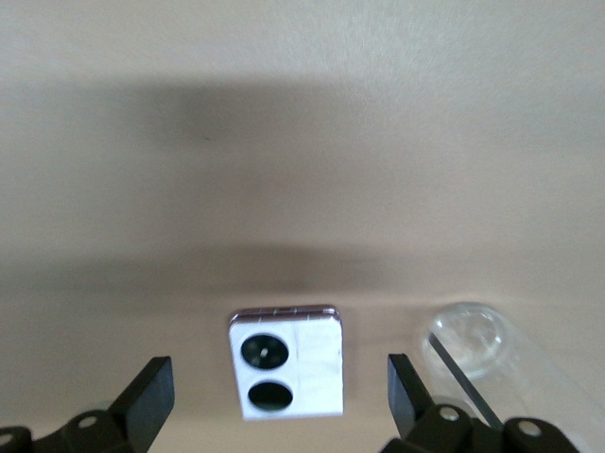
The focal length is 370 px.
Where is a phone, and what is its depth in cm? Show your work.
Pixel: (286, 348)
Opposite edges: (234, 364), (342, 359)
Span in pixels = sqrt((342 - 234)**2 + (364 - 359)**2) = 108 px
True span ~ 7.4 cm
Depth = focal length * true span / span in pixels = 370 * 7.4 / 108 = 25.4 cm
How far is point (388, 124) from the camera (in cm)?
20.1
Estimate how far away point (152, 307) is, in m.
0.243
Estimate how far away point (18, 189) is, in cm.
21.2
